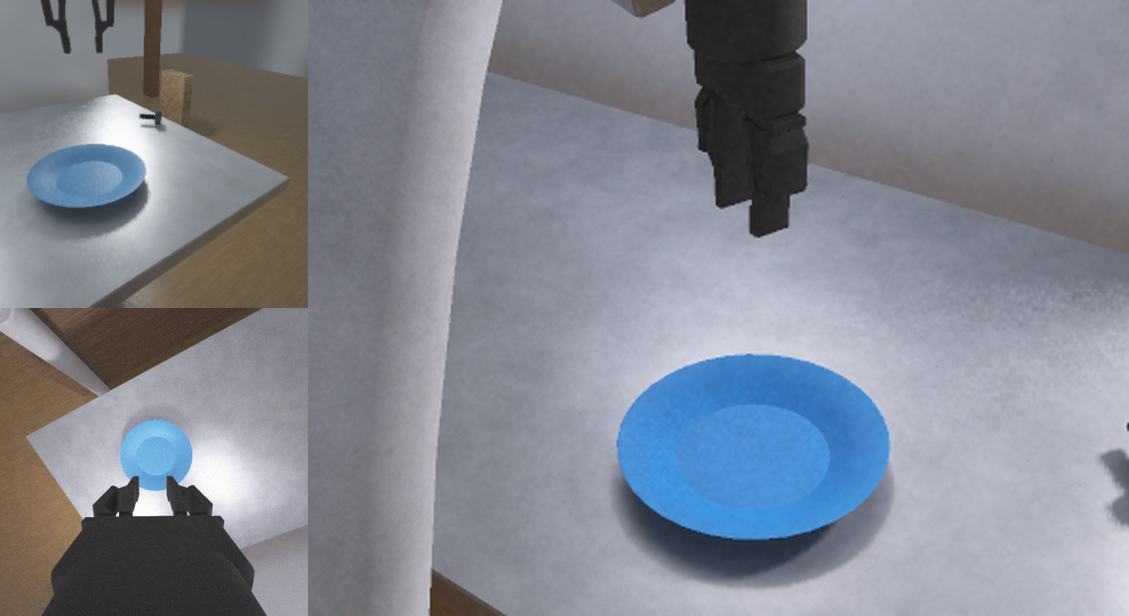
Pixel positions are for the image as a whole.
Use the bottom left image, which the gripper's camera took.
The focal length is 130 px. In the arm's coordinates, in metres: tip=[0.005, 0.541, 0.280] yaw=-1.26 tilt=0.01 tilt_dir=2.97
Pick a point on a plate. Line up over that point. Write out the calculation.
Plate: at (156, 454)
Where the gripper would land: (153, 455)
Error right in the image ≈ 0.009 m
Error up in the image ≈ 0.002 m
Image right, in the arm's axes = (cos(yaw), sin(yaw)) = (cos(-1.26), sin(-1.26)) = (0.306, -0.952)
Image up, in the arm's axes = (-sin(yaw), cos(yaw)) = (0.952, 0.306)
Move = error right × image right + error up × image up = 0.009 × (0.306, -0.952) + 0.002 × (0.952, 0.306) = (0.005, -0.008) m
Target = tip + move = (0.005, 0.541) + (0.005, -0.008) = (0.010, 0.533) m
Length of the move = √(0.005² + (-0.008)²) = 0.009 m
Lined up already (within 0.02 m)? 0.009 < 0.02, so yes
